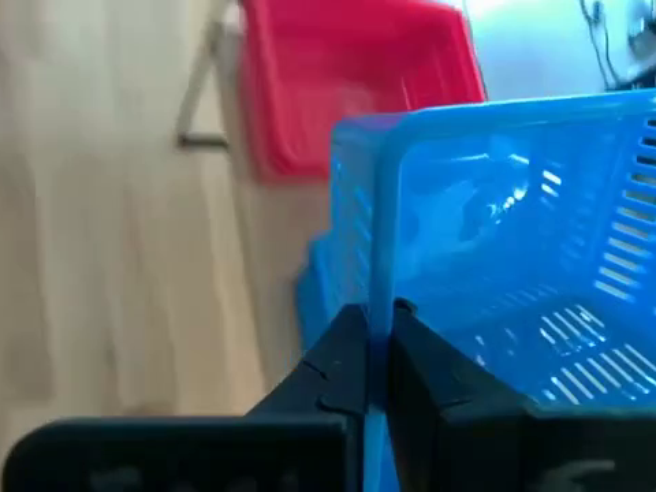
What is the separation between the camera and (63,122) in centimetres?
37.2

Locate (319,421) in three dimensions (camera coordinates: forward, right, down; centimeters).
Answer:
(3.6, -0.1, 1.4)

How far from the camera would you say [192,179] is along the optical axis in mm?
416

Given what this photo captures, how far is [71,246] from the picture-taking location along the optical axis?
35.5cm

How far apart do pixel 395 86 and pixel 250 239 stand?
19.4 cm

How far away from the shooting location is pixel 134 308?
36.8cm

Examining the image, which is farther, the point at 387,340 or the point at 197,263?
the point at 197,263

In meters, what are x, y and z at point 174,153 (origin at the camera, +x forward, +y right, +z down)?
(0.413, -0.143, -0.086)

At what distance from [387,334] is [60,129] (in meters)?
0.387

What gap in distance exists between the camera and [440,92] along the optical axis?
366mm

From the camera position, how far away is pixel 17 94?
36.0 cm

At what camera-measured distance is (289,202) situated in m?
0.459

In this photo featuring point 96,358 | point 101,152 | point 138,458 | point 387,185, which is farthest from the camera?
point 101,152

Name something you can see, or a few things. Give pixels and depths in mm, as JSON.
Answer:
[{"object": "shelf", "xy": [272, 260], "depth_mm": 437}]

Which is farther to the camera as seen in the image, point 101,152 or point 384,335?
point 101,152

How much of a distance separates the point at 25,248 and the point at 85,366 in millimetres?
103

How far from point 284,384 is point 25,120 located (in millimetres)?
399

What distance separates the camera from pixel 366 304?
0.091 m
